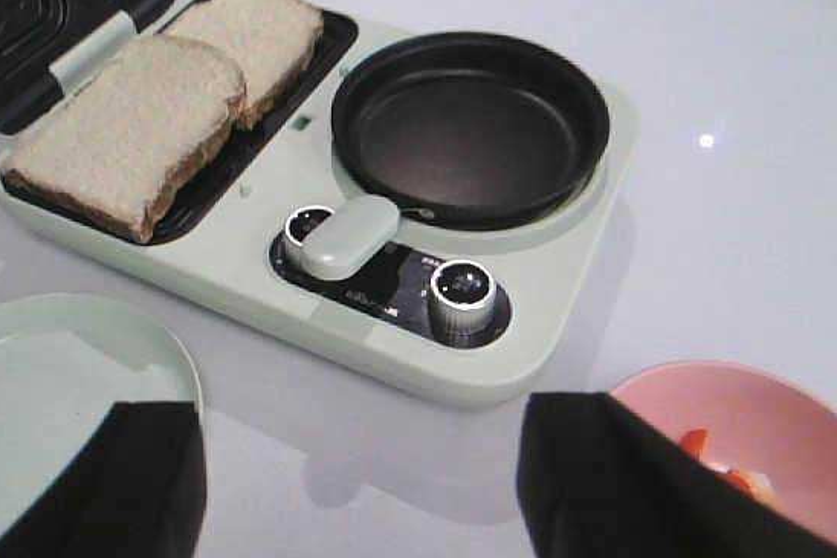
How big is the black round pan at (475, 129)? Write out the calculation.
Actual size ≈ 15.9 cm
Opposite edges: (333, 130), (608, 130)
Apparent size = 608 - 333 = 275 px
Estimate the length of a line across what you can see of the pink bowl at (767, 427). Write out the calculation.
Actual size ≈ 4.9 cm
Opposite edges: (725, 465), (782, 380)
Apparent size = √((782 - 725)² + (465 - 380)²) = 102 px
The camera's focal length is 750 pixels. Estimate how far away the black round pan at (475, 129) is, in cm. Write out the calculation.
Distance from the camera = focal length × actual size / apparent size = 750 × 15.9 / 275 = 43.4 cm
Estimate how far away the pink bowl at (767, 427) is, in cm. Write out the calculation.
Distance from the camera = focal length × actual size / apparent size = 750 × 4.9 / 102 = 36.0 cm
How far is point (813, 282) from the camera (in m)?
0.454
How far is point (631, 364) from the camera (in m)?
0.420
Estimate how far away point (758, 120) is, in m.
0.553
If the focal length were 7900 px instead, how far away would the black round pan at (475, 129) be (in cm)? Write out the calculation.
Distance from the camera = focal length × actual size / apparent size = 7900 × 15.9 / 275 = 456.8 cm
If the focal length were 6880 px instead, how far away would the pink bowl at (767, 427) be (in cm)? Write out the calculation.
Distance from the camera = focal length × actual size / apparent size = 6880 × 4.9 / 102 = 330.5 cm
